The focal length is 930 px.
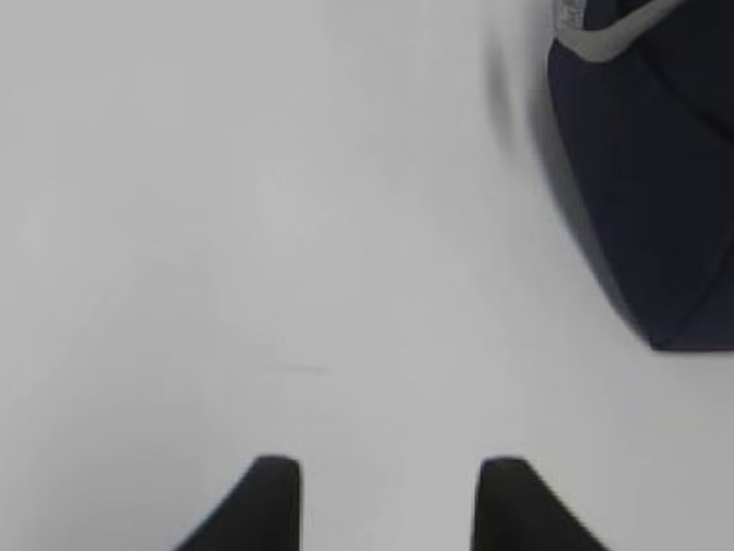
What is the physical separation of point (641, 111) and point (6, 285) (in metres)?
0.297

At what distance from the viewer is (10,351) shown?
40.8 centimetres

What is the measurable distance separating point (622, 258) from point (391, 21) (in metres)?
0.232

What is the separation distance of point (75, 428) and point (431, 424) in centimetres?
15.0

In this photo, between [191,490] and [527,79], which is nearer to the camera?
[191,490]

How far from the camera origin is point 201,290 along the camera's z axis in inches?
17.35

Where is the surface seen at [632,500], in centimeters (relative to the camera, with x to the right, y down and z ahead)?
(11.2, 9.5, 39.2)

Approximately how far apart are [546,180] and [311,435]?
20.8 cm

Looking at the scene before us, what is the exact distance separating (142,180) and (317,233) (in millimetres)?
95

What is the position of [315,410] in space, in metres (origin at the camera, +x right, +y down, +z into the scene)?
(-0.022, 0.059, 0.405)

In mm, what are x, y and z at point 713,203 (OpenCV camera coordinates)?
(142, -30, 386)

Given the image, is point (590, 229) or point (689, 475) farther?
point (590, 229)

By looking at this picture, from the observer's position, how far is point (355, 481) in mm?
385

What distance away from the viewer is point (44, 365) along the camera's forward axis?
406 mm

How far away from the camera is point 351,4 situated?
600 mm

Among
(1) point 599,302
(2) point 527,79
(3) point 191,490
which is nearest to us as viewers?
(3) point 191,490

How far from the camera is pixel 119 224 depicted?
0.462m

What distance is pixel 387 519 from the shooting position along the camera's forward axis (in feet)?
1.233

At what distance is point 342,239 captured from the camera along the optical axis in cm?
47.1

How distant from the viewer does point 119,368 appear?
0.409m

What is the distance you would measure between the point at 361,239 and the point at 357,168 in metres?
0.051

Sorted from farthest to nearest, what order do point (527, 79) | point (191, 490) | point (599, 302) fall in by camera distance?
1. point (527, 79)
2. point (599, 302)
3. point (191, 490)

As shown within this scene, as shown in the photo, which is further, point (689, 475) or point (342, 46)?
point (342, 46)
